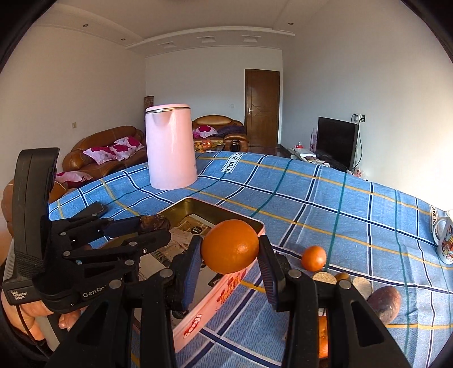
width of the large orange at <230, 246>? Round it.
4 cm
